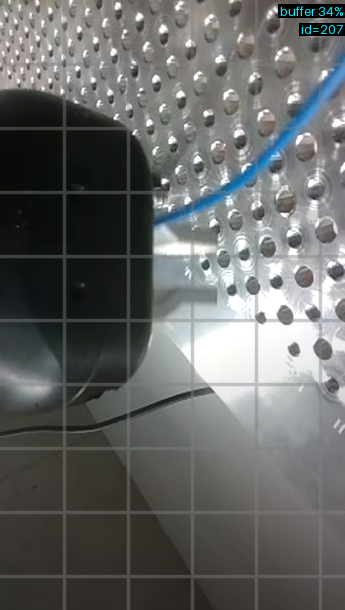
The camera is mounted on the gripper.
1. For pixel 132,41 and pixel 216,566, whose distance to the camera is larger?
Pixel 216,566 is more distant.
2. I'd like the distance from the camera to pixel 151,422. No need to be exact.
Its depth is about 1.9 m.
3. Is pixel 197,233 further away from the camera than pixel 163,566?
no
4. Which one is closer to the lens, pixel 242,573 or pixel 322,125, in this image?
Pixel 322,125 is closest.
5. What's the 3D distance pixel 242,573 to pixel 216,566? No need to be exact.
Looks like 0.2 m.
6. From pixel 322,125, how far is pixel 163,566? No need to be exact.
Around 2.3 m.
